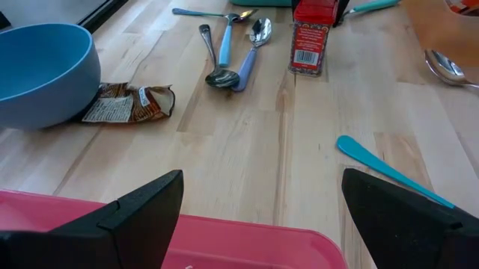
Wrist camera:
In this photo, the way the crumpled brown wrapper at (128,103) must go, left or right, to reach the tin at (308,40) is right.
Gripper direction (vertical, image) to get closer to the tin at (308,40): up.
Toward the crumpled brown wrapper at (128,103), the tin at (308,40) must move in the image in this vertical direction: down.
